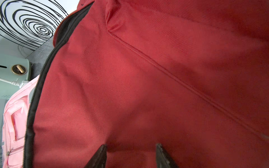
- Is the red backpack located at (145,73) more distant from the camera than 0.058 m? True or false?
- true
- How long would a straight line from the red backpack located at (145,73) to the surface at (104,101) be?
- approx 0.05 m
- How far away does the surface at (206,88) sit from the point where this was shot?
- That's 0.09 m.
